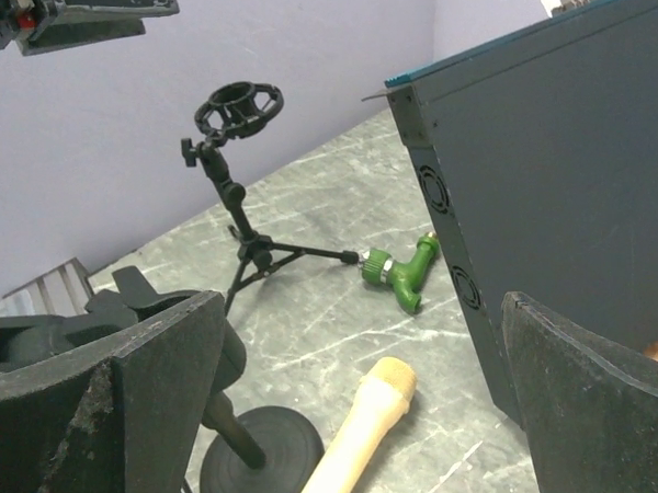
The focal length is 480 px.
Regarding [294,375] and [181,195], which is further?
[181,195]

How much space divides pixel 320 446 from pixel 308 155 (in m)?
0.483

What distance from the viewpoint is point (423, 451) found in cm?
40.8

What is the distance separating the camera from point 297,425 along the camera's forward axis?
43.8cm

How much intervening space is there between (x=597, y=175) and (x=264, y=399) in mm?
364

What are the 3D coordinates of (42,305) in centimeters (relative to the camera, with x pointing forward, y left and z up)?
(65.1, 36.7, -7.5)

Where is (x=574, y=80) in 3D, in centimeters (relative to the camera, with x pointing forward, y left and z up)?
(31.5, -17.2, 11.7)

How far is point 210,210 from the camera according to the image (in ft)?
2.391

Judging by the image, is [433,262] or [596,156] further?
[433,262]

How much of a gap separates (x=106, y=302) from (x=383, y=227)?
15.53 inches

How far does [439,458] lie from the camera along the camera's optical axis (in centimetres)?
40.0

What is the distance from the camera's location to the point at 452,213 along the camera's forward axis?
0.314 metres

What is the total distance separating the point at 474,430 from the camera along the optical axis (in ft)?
1.345

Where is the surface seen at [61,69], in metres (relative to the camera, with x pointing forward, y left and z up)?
(0.586, 0.311, 0.207)

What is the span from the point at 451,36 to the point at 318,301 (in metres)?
0.582

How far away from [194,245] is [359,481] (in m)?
0.397

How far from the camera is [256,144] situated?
77.1 centimetres

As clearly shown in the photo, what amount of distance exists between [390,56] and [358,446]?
679 millimetres

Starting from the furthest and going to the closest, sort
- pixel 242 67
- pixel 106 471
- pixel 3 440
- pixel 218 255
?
pixel 242 67, pixel 218 255, pixel 106 471, pixel 3 440

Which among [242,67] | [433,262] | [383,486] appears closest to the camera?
[383,486]

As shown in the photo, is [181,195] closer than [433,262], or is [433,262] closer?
[433,262]

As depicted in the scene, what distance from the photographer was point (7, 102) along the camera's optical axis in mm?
575

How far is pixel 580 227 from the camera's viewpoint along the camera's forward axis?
0.342m
